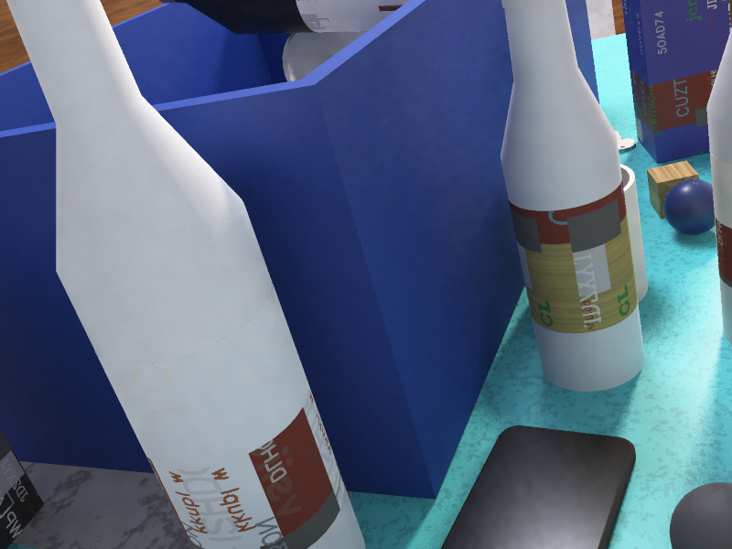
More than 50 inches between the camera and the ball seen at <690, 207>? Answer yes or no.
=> no
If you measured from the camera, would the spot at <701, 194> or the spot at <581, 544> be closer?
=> the spot at <581, 544>
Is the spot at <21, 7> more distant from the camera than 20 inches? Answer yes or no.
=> no
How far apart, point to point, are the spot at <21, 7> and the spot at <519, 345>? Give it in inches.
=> ~14.0 inches
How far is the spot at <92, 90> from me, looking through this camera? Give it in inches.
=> ~10.8 inches
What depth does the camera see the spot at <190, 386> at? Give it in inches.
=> ~11.9 inches
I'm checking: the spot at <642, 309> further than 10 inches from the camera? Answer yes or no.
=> yes
